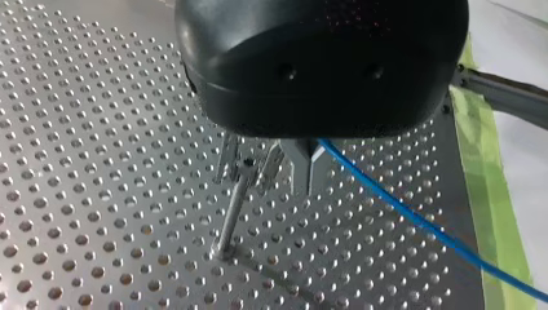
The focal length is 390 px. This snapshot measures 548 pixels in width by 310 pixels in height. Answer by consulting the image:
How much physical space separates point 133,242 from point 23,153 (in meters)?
0.118

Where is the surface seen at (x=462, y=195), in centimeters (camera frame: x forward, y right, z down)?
(39.5, 18.4, 2.8)

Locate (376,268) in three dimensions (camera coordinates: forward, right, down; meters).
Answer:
(0.328, 0.082, 0.084)

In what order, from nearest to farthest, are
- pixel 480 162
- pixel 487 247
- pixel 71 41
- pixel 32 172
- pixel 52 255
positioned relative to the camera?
pixel 52 255
pixel 32 172
pixel 487 247
pixel 71 41
pixel 480 162

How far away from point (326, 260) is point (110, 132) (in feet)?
0.715

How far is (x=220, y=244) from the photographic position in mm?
294

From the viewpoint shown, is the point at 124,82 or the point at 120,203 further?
the point at 124,82

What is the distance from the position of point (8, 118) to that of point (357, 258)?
0.315 metres

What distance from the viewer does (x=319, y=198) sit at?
0.354 m

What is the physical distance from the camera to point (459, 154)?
428mm

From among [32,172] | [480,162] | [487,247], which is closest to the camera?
[32,172]

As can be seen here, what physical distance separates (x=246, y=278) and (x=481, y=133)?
0.322m

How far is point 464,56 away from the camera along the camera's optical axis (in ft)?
1.757

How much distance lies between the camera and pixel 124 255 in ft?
0.943

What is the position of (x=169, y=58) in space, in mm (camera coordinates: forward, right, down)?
(410, -113, -113)

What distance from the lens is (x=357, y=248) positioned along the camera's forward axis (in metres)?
0.334

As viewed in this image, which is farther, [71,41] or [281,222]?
[71,41]

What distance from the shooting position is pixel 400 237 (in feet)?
1.148

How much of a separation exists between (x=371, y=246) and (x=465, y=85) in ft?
0.935

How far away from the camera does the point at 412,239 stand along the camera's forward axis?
1.157 feet

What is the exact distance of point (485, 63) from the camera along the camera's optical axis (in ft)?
1.769

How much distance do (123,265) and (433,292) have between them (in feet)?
0.810

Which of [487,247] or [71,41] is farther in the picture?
[71,41]
